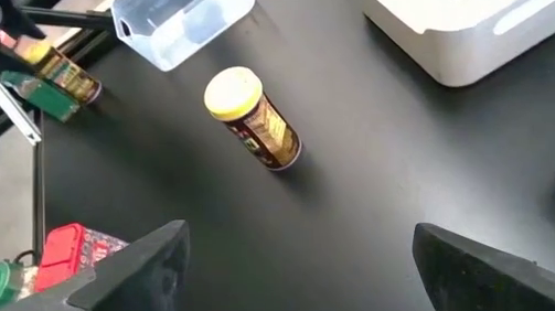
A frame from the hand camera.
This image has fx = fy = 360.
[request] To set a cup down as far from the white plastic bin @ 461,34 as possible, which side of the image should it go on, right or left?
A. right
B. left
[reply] B
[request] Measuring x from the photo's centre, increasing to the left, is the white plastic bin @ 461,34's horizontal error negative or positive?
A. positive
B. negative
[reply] B
